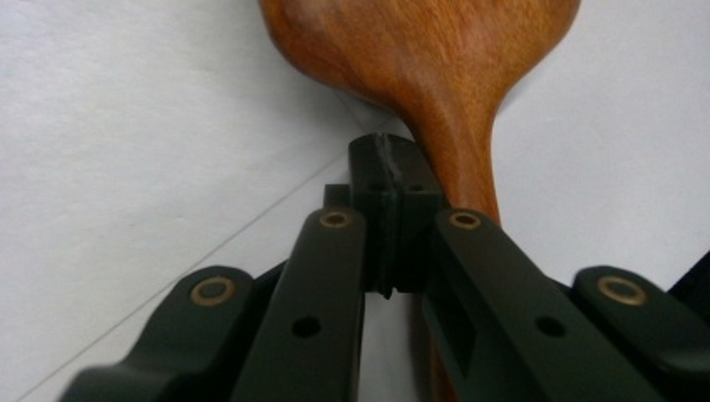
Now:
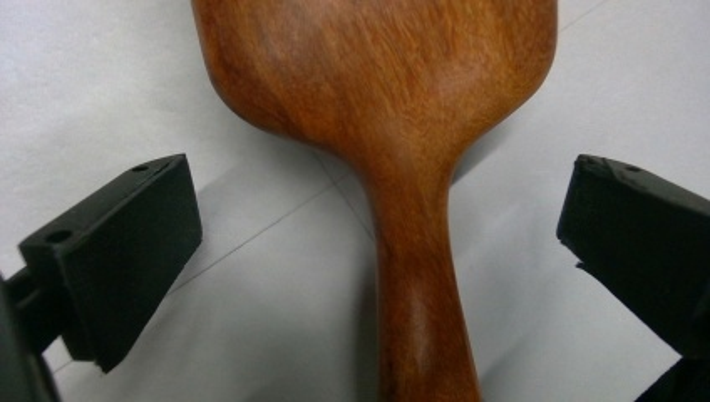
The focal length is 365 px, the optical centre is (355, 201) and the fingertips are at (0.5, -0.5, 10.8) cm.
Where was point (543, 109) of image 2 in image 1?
[558, 60]
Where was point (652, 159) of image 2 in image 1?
[654, 104]
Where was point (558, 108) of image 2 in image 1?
[571, 58]
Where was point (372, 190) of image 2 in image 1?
[426, 134]
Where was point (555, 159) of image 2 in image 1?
[567, 107]
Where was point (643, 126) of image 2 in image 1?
[647, 73]
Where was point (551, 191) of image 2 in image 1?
[564, 136]
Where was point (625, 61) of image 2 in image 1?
[632, 10]
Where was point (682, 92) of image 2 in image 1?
[683, 39]
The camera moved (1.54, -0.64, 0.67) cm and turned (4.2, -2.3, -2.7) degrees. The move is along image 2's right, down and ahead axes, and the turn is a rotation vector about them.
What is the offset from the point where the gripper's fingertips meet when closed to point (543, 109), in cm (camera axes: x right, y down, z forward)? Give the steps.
Same point in image 1: (558, 60)
Lens distortion: small
Corrected for the turn = (558, 60) rotated by (-4.2, 2.3, 2.7) degrees = (578, 97)
Disparity in x = 578 − 543 = 35 px
Pixels from centre = 578 − 355 = 223 px
Depth = (focal length × move right − pixels from centre × move ahead) / disparity = (365 × 1.54 − 223 × 0.67) / 35 = (562.1 − 149.41) / 35 = 412.69 / 35 = 11.8 cm
Right of the camera = (x − centre x) × depth / focal length = (543 − 355) × 11.8 / 365 = 6.1 cm
Down from the camera = (y − centre y) × depth / focal length = (109 − 201) × 11.8 / 365 = -3.0 cm
Offset = (right, down, depth) − fingertips = (6.1, -3.0, 11.8) − (0.5, -0.5, 10.8) = (5.6, -2.5, 1.0) cm
Between the fingers? no
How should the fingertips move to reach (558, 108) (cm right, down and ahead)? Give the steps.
Same point in image 1: (571, 58)
Lens distortion: small
Corrected for the turn = (571, 58) rotated by (-4.2, 2.3, 2.7) degrees = (592, 95)
Disparity in x = 592 − 558 = 34 px
Pixels from centre = 592 − 355 = 237 px
Depth = (focal length × move right − pixels from centre × move ahead) / disparity = (365 × 1.54 − 237 × 0.67) / 34 = (562.1 − 158.79) / 34 = 403.31 / 34 = 11.9 cm
Right of the camera = (x − centre x) × depth / focal length = (558 − 355) × 11.9 / 365 = 6.6 cm
Down from the camera = (y − centre y) × depth / focal length = (108 − 201) × 11.9 / 365 = -3.0 cm
Offset = (right, down, depth) − fingertips = (6.6, -3.0, 11.9) − (0.5, -0.5, 10.8) = (6.1, -2.5, 1.1) cm
Between the fingers? no
